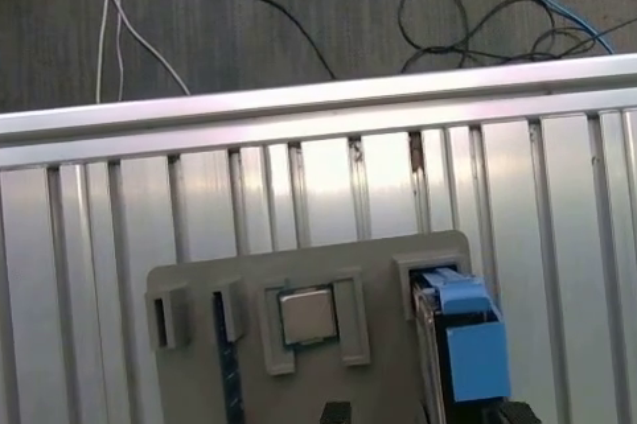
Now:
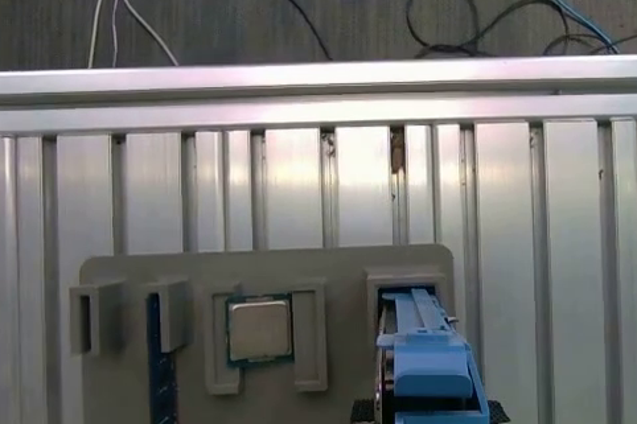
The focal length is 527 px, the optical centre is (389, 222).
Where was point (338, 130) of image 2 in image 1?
[364, 138]
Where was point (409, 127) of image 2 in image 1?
[424, 131]
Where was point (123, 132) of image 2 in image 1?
[177, 153]
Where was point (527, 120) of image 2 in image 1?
[527, 118]
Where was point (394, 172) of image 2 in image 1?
[414, 171]
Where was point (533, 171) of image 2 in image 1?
[534, 162]
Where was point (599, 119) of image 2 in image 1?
[588, 113]
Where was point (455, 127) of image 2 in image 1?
[464, 128]
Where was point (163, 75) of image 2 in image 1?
[207, 101]
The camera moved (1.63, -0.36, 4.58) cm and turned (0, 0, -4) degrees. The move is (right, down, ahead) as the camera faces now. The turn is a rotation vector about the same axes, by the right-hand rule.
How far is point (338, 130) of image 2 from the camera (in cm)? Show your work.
Same point in image 1: (364, 138)
Lens distortion: small
With the camera's turn undone = (364, 138) rotated by (0, 0, 4) degrees = (370, 136)
Parallax in x = 370 - 338 = 32 px
Pixels from centre = 370 - 389 = -19 px
Depth = (focal length * move right - pixels from centre * move ahead) / parallax = (527 * 1.63 - (-19) * 4.58) / 32 = (859.01 - (-87.02)) / 32 = 946.03 / 32 = 29.6 cm
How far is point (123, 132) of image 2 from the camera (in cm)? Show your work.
Same point in image 1: (177, 153)
Lens distortion: small
With the camera's turn undone = (177, 153) rotated by (0, 0, 4) degrees = (182, 138)
Parallax in x = 182 - 123 = 59 px
Pixels from centre = 182 - 389 = -207 px
Depth = (focal length * move right - pixels from centre * move ahead) / parallax = (527 * 1.63 - (-207) * 4.58) / 59 = (859.01 - (-948.06)) / 59 = 1807.07 / 59 = 30.6 cm
